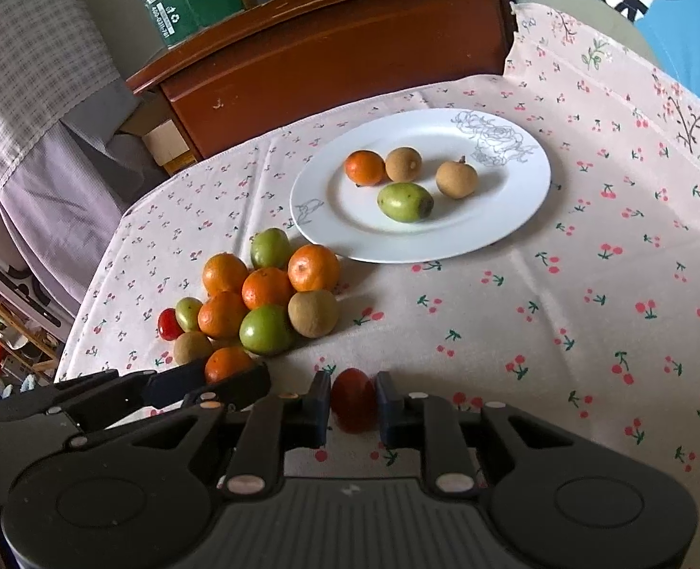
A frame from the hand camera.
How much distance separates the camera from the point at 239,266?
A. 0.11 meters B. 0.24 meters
B
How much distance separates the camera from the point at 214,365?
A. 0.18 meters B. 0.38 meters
A
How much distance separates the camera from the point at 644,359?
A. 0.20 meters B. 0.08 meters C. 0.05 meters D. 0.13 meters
D
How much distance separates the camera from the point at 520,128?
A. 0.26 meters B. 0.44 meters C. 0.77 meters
A
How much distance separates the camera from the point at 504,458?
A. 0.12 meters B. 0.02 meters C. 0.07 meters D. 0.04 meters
C
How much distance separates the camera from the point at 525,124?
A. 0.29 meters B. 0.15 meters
A
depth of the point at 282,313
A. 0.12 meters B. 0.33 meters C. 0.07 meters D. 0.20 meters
D
